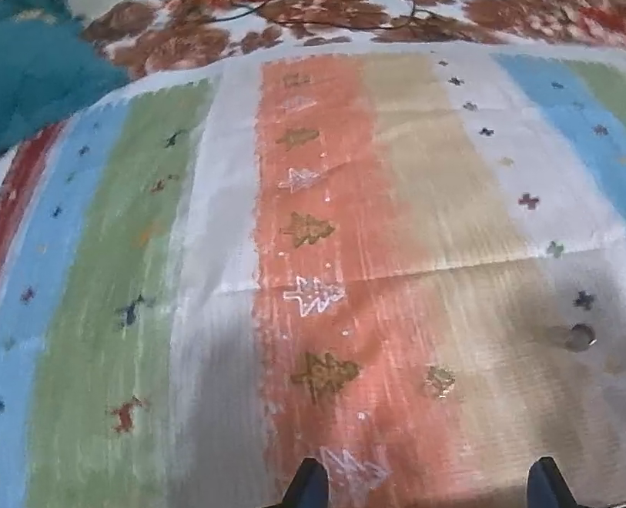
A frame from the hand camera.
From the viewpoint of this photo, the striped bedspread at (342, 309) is 12.6 inches away.
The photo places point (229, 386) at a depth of 11.3 inches.
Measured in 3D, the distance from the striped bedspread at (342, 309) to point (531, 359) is 5.2 inches.
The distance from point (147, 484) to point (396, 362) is 6.9 inches.
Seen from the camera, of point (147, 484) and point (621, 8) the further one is point (621, 8).
